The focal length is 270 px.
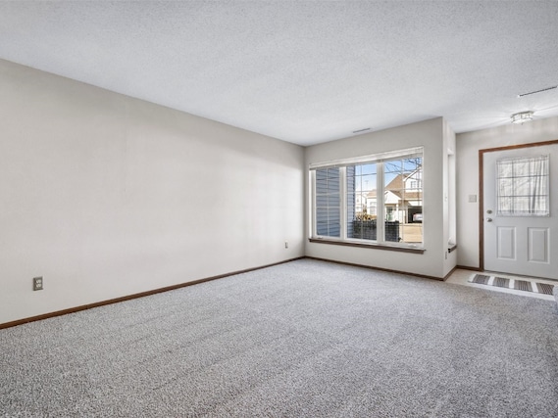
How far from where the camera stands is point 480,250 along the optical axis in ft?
15.8

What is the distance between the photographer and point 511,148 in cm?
454

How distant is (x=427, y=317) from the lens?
2778mm

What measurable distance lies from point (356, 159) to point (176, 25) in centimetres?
382

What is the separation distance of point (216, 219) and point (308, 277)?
5.57 feet

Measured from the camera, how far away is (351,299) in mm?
3308

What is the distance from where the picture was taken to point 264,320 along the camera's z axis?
8.73 ft

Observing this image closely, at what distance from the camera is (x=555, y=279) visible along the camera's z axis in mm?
4209

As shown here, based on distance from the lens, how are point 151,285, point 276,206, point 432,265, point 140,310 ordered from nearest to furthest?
1. point 140,310
2. point 151,285
3. point 432,265
4. point 276,206

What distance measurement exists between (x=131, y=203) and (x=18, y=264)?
120 cm

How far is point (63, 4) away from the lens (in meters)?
1.78

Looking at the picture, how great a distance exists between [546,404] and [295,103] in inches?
133

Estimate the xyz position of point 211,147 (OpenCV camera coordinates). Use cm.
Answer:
(-105, -95, 414)

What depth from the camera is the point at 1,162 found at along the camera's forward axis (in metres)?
2.39

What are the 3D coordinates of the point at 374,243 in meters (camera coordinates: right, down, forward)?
(1.69, 0.62, 4.98)

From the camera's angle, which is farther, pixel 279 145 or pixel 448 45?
pixel 279 145

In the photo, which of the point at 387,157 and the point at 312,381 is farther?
the point at 387,157

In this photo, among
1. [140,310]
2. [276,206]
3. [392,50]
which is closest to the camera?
[392,50]

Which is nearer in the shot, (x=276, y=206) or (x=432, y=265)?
(x=432, y=265)

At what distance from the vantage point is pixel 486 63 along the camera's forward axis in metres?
2.63

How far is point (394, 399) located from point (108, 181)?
3.34 metres

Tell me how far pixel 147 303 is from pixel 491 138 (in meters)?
5.77

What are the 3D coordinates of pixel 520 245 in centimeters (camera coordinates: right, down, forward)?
(377, 57, 446)
